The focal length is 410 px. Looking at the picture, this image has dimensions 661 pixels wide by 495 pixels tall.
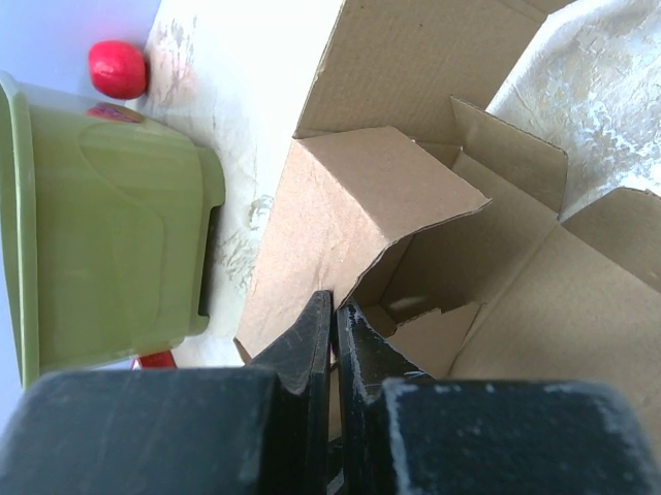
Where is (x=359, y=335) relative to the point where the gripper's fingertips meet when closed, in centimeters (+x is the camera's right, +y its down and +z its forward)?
(0.7, 0.3, -4.8)

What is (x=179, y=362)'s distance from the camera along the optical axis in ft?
1.751

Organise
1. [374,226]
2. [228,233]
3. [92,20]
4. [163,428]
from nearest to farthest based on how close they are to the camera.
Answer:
1. [163,428]
2. [374,226]
3. [228,233]
4. [92,20]

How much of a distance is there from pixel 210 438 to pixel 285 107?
32.4cm

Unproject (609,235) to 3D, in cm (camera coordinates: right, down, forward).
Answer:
(10.9, -0.7, 16.2)

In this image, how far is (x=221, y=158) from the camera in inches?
16.21

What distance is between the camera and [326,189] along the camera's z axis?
0.428 ft

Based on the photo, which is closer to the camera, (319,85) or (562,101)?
(319,85)

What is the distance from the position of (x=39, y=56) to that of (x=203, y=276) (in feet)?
1.359

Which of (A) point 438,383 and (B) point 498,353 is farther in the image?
(B) point 498,353

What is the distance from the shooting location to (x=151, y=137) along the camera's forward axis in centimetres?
36.9

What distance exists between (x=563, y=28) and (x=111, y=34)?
23.68 inches

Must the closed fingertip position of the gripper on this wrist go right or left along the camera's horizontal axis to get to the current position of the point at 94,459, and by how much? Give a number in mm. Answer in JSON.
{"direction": "left", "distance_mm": 17}

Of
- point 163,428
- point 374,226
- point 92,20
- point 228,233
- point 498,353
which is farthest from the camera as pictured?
point 92,20

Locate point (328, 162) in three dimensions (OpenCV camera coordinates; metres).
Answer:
(-0.003, -0.030, 0.133)

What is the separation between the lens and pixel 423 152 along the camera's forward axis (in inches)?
5.87

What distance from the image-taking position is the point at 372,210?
11.8 centimetres

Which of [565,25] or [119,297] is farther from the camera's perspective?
[119,297]

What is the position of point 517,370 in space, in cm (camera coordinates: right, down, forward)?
(8.6, 5.6, 19.3)

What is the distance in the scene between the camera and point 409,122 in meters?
0.165

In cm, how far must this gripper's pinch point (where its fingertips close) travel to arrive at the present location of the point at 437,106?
9.1

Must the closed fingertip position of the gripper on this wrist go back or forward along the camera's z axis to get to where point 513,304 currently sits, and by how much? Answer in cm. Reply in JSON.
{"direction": "forward", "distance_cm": 4.3}

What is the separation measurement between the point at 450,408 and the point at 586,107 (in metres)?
0.179

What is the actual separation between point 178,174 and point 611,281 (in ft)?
1.118

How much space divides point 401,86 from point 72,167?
0.278 m

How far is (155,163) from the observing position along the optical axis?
0.357 m

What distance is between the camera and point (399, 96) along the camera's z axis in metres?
0.152
